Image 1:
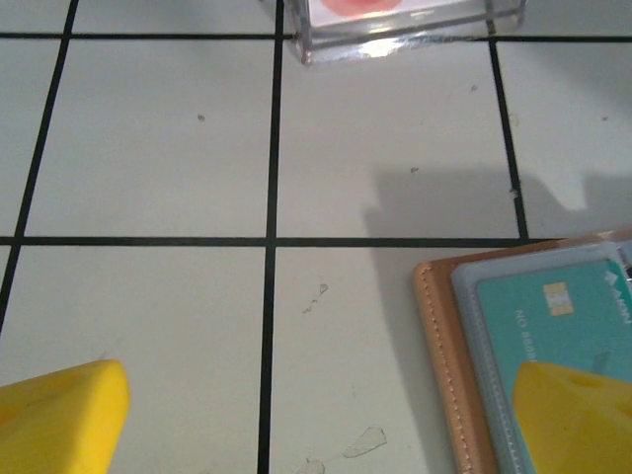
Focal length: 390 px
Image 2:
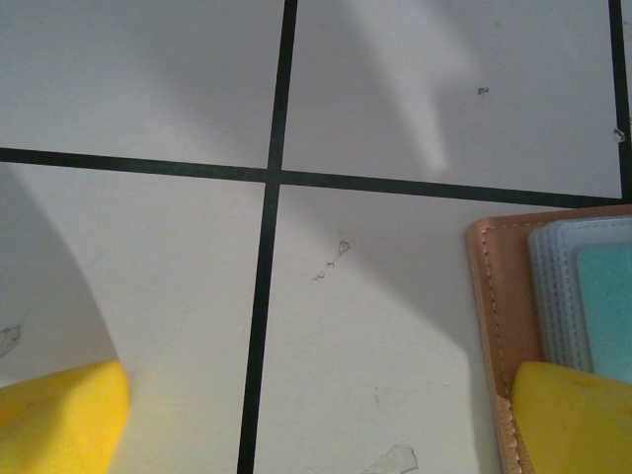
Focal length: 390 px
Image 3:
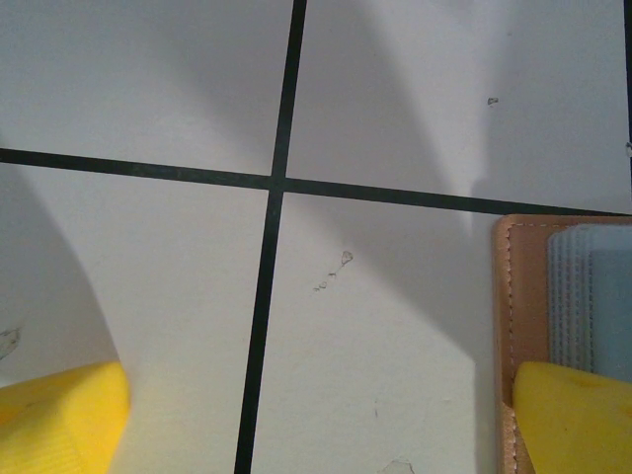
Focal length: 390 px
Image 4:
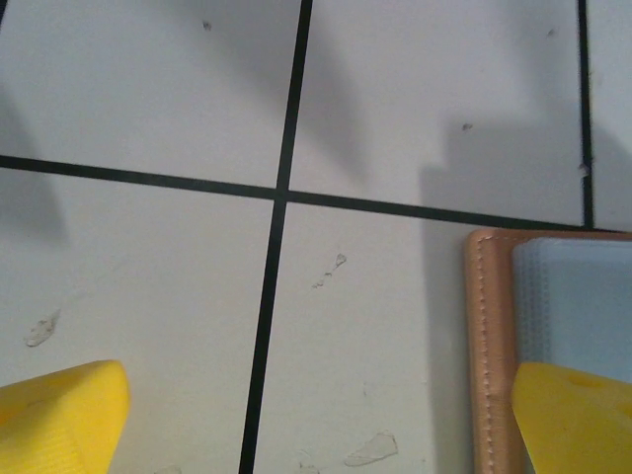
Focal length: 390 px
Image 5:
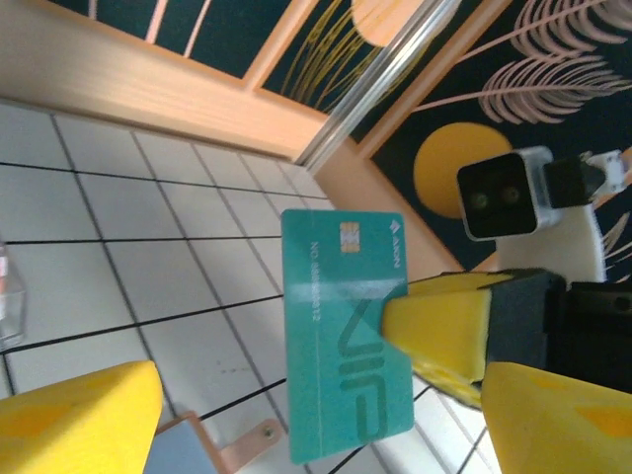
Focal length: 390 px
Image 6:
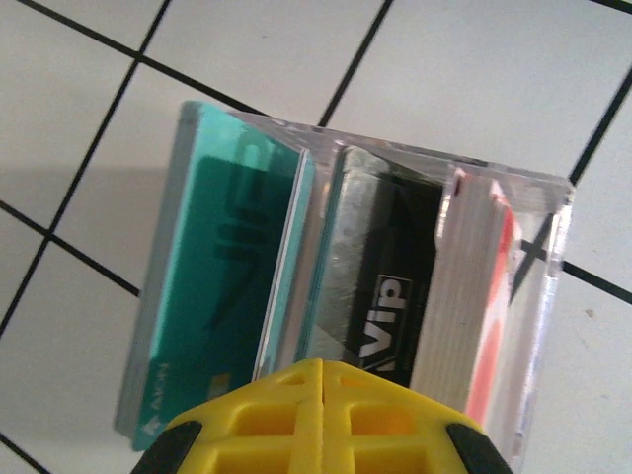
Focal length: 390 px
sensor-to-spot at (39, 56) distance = 20.2 centimeters.
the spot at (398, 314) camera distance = 12.2 centimeters.
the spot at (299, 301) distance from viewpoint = 11.0 centimeters.
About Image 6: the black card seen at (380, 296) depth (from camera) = 11.7 centimeters.
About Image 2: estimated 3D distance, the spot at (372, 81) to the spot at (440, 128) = 2.4 centimeters.
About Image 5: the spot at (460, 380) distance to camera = 14.3 centimeters.
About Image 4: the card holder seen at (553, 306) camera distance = 10.8 centimeters.
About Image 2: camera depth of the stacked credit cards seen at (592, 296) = 9.1 centimeters.
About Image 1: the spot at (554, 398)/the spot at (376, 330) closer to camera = The spot at (554, 398).
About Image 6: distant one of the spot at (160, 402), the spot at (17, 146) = The spot at (17, 146).
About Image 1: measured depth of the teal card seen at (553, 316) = 13.2 centimeters.
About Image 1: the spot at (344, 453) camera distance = 13.0 centimeters.
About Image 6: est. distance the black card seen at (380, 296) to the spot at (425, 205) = 3.2 centimeters.
